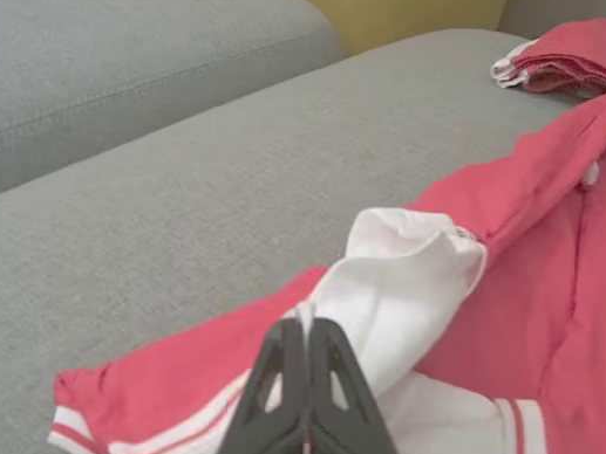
At what distance from the camera does the spot at pixel (35, 274) appear (inches)? Tell me briefly.
Looks like 10.6 inches.
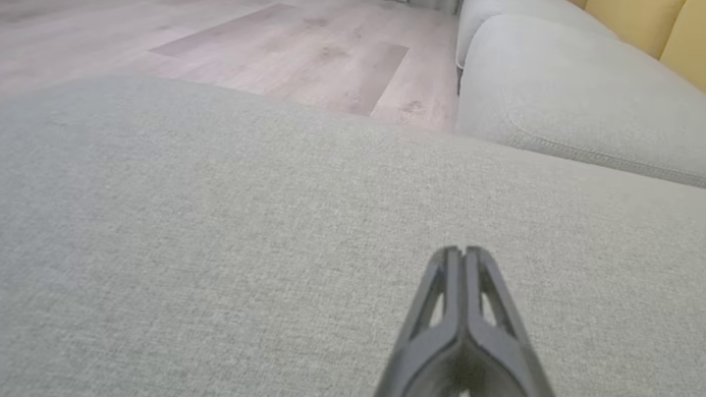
At what distance from the camera does the spot at pixel (651, 37) appear (inches)? Tell me briefly.
Looks like 60.0 inches.
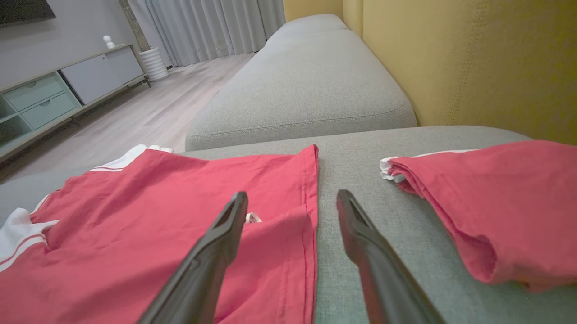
At what distance from the camera does the spot at pixel (263, 63) appear (inches)? Tell me briefly.
Looks like 31.8 inches.
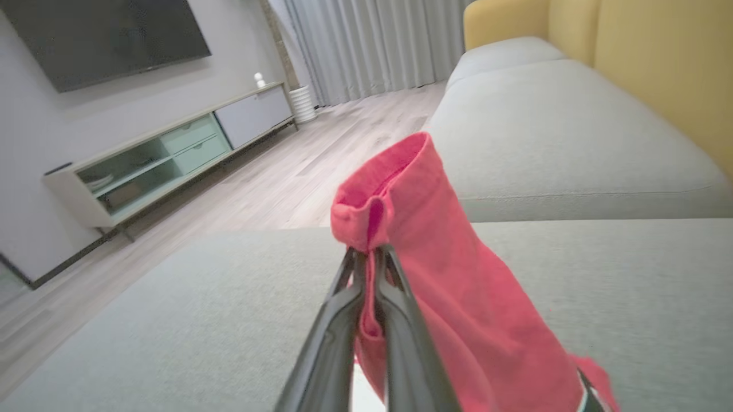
At what distance from the camera does the spot at pixel (629, 88) appear (inches)? Tell me briefly.
Looks like 30.7 inches.
